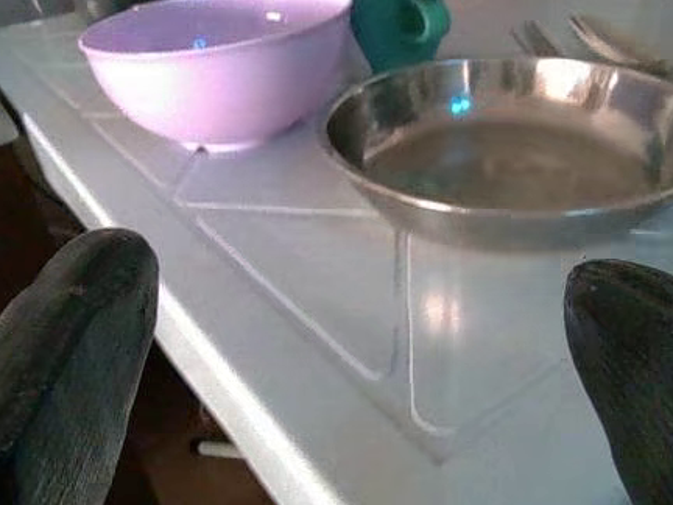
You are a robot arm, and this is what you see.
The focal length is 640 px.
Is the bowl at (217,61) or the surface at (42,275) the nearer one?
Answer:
Pretty sure it's the surface at (42,275).
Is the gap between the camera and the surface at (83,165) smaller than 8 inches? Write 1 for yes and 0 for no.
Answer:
0
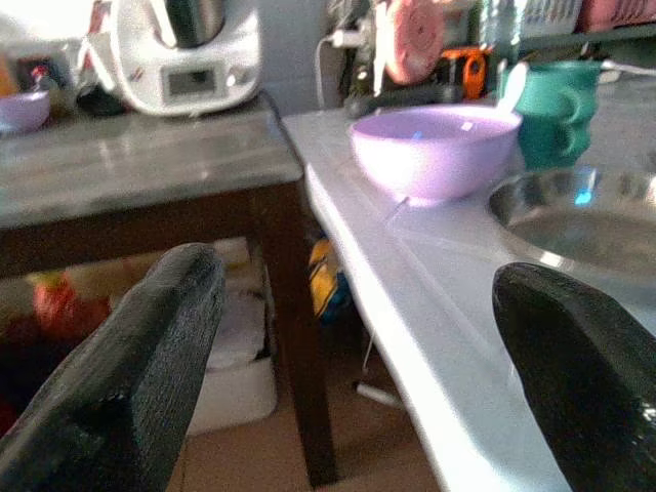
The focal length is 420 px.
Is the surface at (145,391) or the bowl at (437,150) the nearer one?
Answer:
Pretty sure it's the surface at (145,391).
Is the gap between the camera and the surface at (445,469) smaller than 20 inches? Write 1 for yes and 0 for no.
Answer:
1
